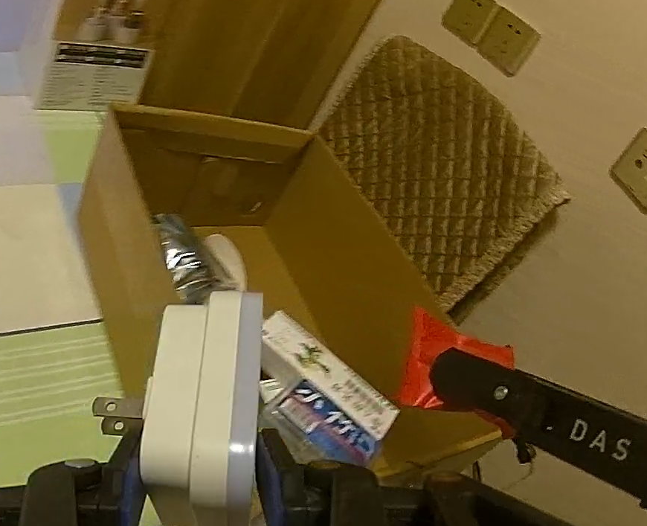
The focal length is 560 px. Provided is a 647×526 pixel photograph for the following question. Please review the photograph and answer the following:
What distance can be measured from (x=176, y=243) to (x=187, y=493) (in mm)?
317

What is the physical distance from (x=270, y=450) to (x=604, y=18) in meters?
0.837

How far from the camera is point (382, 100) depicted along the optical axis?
3.040ft

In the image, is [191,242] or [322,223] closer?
[191,242]

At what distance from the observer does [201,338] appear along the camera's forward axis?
141 millimetres

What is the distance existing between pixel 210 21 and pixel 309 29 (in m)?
0.203

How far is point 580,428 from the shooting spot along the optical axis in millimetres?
156

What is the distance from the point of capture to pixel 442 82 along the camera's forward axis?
85.8 centimetres

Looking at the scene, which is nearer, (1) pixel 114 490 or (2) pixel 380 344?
(1) pixel 114 490

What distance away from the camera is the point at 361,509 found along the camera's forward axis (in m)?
0.085

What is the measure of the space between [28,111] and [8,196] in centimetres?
15.8

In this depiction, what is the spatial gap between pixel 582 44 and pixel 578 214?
0.256 metres

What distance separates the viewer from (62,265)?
438mm

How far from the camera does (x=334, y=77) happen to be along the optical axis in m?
1.073

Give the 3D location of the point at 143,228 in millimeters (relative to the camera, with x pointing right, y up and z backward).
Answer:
(-112, 22, -337)

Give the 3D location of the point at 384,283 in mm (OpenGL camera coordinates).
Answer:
(53, -16, -475)

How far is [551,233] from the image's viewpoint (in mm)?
813

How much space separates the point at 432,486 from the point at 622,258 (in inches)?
30.36

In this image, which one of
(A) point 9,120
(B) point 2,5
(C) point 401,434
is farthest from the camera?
(B) point 2,5

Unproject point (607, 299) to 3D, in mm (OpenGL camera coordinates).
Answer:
(430, -45, -759)

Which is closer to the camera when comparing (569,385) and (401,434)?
(401,434)

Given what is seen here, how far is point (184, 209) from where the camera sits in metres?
0.533

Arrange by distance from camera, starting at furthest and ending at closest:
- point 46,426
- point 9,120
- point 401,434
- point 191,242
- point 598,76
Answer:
point 598,76, point 9,120, point 401,434, point 191,242, point 46,426
